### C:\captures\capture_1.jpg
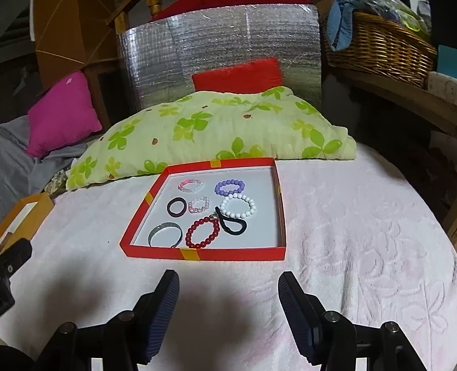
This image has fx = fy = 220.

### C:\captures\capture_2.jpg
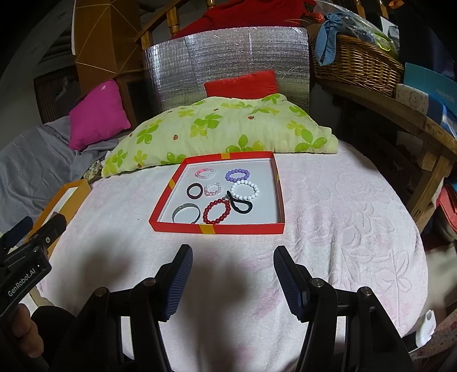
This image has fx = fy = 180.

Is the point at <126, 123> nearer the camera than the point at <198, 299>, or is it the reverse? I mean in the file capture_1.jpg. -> The point at <198, 299>
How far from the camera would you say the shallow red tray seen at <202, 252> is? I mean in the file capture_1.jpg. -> Approx. 29.5 centimetres
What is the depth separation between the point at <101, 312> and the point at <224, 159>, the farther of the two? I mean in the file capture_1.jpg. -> Approx. 27.1 centimetres
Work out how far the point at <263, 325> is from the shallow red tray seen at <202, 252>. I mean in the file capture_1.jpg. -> Approx. 13.4 centimetres
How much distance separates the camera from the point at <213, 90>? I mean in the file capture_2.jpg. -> Approx. 87.4 centimetres
